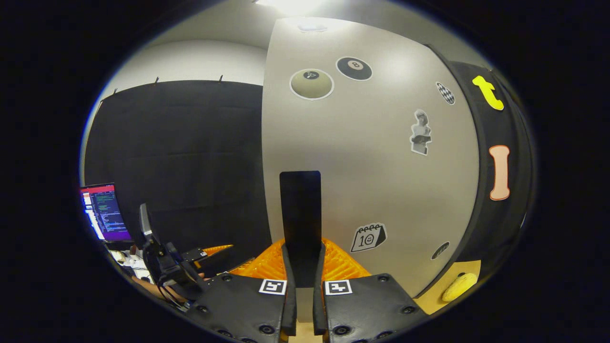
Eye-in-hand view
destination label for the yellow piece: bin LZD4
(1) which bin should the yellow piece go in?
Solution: bin LZD4
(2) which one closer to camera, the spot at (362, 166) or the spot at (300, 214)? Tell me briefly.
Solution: Closer: the spot at (300, 214)
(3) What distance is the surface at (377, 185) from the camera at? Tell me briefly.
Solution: The camera is 128 mm from the surface at (377, 185).
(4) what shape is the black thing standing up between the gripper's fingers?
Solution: it looks like a tall rectangle with rounded corners.
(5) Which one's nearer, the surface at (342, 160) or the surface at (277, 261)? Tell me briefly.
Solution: The surface at (277, 261) is closest.
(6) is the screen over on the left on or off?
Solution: it's on, with text showing on it.
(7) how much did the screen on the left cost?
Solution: i can't tell what the screen cost from a photo.
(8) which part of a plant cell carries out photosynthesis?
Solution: the chloroplast
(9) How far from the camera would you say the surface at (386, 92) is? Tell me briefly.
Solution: The depth is 122 mm.
